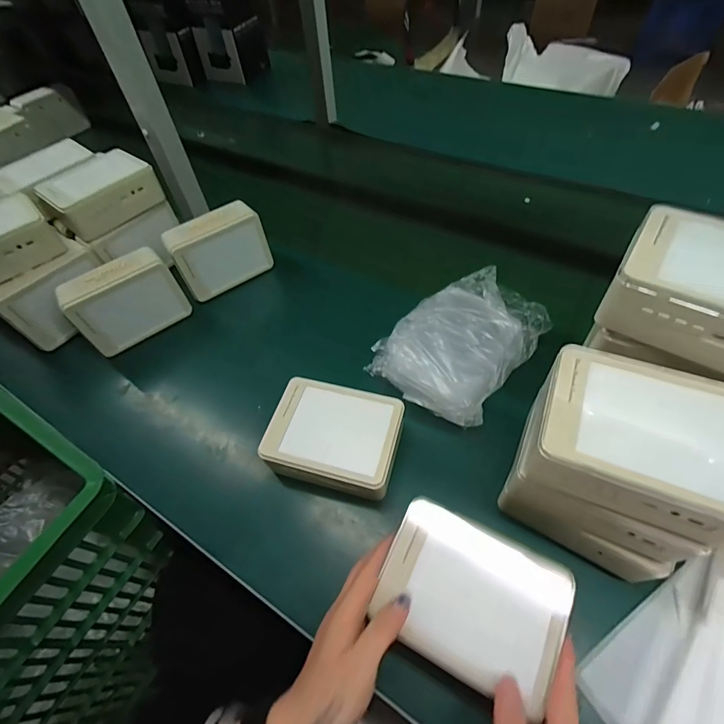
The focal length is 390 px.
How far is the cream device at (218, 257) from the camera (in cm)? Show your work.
Edges: (177, 269), (262, 226)
True size ~ 14.9 cm
Size in pixels = sqrt((262 - 177)**2 + (269 - 226)**2) = 95 px
Distance = focal length * true size / size in pixels = 390 * 14.9 / 95 = 61.2 cm
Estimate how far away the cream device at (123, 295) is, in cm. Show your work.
Edges: (75, 327), (173, 274)
True size ~ 16.0 cm
Size in pixels = sqrt((173 - 75)**2 + (327 - 274)**2) = 111 px
Distance = focal length * true size / size in pixels = 390 * 16.0 / 111 = 56.2 cm
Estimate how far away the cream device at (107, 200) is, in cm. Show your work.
Edges: (55, 217), (151, 166)
True size ~ 16.7 cm
Size in pixels = sqrt((151 - 55)**2 + (217 - 166)**2) = 109 px
Distance = focal length * true size / size in pixels = 390 * 16.7 / 109 = 59.8 cm
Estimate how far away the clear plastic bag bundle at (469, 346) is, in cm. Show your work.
Edges: (496, 269), (402, 397)
True size ~ 20.2 cm
Size in pixels = sqrt((496 - 402)**2 + (397 - 269)**2) = 159 px
Distance = focal length * true size / size in pixels = 390 * 20.2 / 159 = 49.5 cm
